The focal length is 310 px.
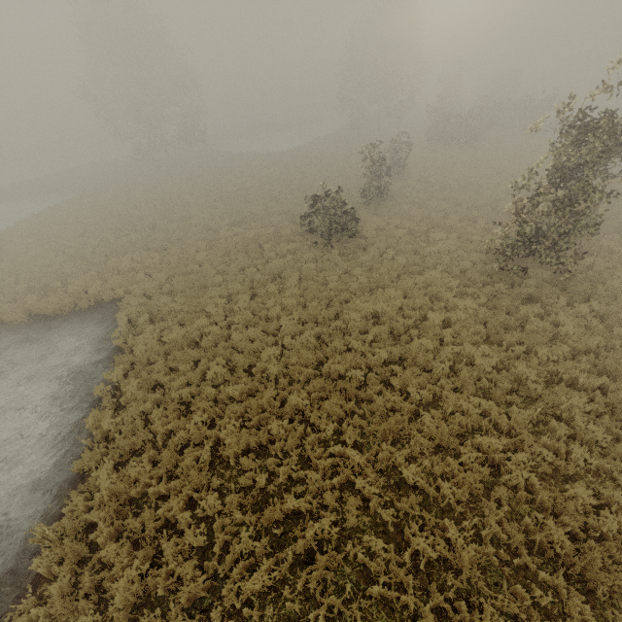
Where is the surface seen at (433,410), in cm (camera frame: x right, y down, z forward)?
(315, 255, 796)

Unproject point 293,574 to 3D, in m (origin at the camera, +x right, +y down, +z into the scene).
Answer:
(-0.34, 5.03, 5.93)

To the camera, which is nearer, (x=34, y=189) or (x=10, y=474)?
(x=10, y=474)

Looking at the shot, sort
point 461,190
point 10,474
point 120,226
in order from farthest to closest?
1. point 120,226
2. point 461,190
3. point 10,474

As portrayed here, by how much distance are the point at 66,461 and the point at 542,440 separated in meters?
12.2

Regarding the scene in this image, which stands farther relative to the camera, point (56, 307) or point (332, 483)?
point (56, 307)

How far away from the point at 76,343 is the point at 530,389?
1622 centimetres

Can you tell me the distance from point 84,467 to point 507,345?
40.8 ft

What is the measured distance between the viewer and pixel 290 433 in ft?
27.0

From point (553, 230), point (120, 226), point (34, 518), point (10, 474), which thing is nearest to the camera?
point (34, 518)

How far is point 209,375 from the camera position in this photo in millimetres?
9633

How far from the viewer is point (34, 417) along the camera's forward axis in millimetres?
9984

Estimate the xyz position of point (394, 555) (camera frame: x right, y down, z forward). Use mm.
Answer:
(1554, 4571, 5816)

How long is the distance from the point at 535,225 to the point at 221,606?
14342 mm

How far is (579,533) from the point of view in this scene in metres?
5.77

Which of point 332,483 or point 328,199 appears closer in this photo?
point 332,483

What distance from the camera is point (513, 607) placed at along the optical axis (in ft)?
16.0

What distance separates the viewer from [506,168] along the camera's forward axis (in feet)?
81.3

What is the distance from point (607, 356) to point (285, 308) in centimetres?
1045

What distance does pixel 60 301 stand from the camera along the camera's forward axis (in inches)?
597
